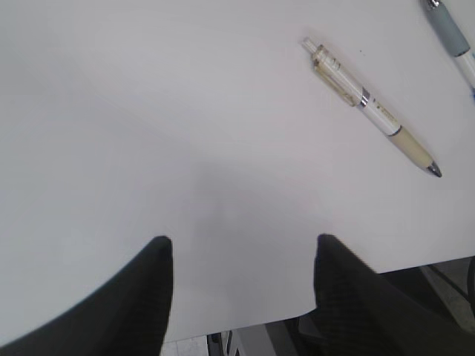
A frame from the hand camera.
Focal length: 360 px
Input: To place a cup beside the blue pen near (453, 38) on the side away from the beige-grip pen near (330, 70), should it go right or left of the blue pen near (453, 38) in the image?
Output: right
Input: If the image were flipped only top to bottom, which side of the beige-grip pen near (330, 70) would the blue pen near (453, 38) be on, left or right?
Output: right
